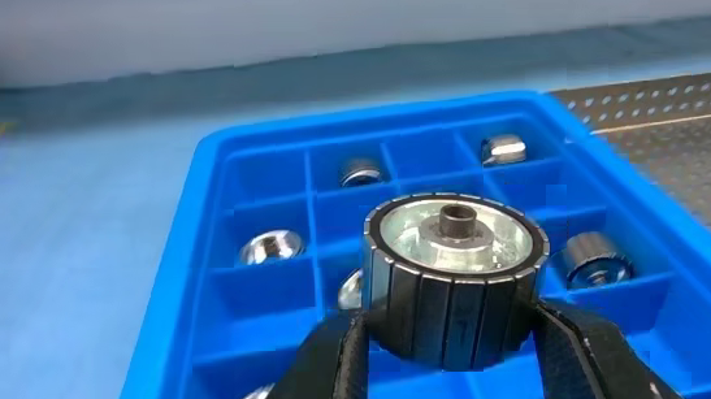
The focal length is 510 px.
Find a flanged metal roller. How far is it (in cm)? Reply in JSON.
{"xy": [454, 263], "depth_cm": 9.1}
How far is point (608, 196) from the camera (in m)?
0.26
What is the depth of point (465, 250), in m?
0.09
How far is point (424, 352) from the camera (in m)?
0.10
